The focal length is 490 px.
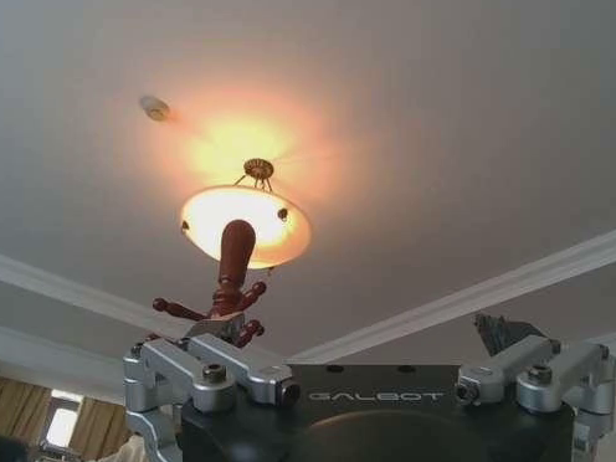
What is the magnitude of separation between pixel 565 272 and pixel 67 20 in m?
2.710

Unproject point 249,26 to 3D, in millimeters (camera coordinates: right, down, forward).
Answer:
(-210, -734, 1723)

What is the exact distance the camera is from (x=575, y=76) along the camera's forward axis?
5.740 ft

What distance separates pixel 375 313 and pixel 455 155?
1.693m

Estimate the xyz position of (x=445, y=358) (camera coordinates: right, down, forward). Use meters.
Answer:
(1.069, 0.989, 3.753)

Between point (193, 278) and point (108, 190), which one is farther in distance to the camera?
point (193, 278)

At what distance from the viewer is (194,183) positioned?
248.4 cm

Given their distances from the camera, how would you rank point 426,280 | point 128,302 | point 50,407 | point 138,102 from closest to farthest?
point 138,102 → point 426,280 → point 128,302 → point 50,407

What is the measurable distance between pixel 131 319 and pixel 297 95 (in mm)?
2485

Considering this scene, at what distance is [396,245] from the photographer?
2794 mm

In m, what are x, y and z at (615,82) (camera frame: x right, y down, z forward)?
(1.173, -0.566, 1.753)

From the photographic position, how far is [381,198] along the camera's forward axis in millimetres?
2457

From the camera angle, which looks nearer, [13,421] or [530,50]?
[530,50]

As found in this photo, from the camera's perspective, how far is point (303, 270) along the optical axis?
10.216ft

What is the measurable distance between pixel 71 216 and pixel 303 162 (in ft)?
4.774

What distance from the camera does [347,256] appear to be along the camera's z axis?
9.654ft

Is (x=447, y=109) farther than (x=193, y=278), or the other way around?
(x=193, y=278)

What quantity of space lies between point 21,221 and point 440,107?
246.6 cm

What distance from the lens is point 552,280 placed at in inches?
107.80

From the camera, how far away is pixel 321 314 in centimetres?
364.1

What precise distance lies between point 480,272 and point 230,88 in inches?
74.89

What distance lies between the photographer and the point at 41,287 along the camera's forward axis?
3.405 metres

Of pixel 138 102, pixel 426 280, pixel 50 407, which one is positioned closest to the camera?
pixel 138 102
